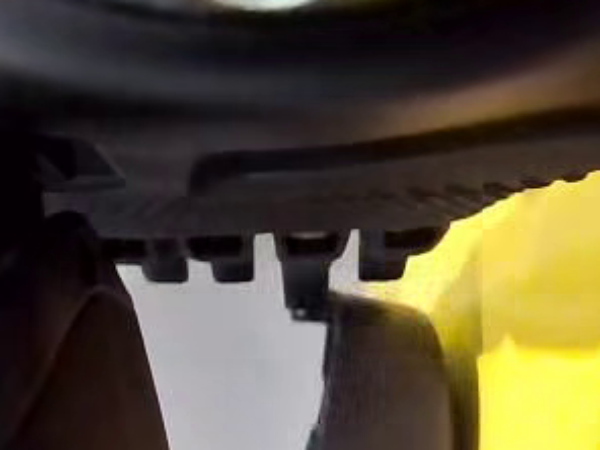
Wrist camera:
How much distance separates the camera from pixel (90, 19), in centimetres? 5.2
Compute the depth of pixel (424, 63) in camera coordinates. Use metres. 0.058
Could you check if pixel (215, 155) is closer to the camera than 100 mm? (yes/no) yes
